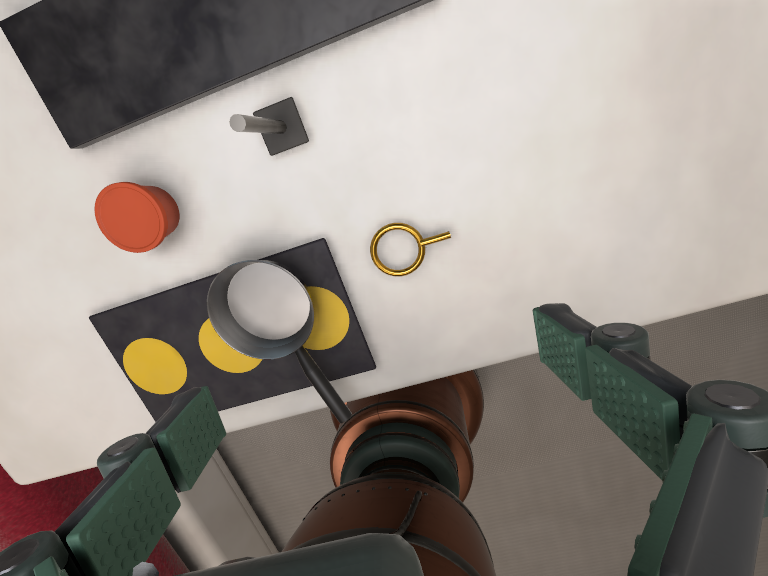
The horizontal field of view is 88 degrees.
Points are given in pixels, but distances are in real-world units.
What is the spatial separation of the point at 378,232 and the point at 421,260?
0.234ft

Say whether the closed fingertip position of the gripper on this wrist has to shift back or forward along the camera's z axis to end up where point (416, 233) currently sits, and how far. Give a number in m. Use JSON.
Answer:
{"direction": "forward", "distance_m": 0.373}

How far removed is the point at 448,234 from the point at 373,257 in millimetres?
108

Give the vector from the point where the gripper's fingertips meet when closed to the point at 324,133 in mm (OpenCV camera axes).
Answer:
(-73, -235, 344)

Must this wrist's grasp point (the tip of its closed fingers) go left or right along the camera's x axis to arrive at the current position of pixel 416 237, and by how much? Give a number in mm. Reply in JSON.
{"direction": "right", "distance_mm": 49}

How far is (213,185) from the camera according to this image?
544 millimetres

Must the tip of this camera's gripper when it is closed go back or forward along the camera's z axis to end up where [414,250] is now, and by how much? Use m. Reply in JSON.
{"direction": "forward", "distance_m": 0.391}

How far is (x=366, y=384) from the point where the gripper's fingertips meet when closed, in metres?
0.489

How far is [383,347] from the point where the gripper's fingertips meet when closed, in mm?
452

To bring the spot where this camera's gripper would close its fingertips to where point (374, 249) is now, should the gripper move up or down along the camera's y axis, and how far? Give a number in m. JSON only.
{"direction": "up", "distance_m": 0.089}

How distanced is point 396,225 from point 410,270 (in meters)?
0.067

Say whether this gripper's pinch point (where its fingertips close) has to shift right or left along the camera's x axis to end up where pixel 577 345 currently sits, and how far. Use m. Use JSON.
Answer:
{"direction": "right", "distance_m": 0.068}

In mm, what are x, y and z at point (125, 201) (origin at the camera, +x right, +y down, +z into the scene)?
(-326, -109, 501)

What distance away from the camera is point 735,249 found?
1.750 feet

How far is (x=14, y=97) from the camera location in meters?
0.518

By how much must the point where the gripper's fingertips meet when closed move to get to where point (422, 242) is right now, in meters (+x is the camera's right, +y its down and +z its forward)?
(0.057, -0.098, 0.373)

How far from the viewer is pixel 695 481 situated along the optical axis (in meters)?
0.071

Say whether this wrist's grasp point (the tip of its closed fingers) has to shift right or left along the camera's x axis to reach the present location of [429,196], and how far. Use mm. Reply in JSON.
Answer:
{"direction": "right", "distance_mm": 65}

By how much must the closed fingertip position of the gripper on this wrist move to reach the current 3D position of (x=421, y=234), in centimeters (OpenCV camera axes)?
(5.6, -11.0, 38.2)

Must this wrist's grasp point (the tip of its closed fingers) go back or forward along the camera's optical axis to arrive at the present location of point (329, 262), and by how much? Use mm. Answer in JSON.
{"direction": "forward", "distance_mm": 392}
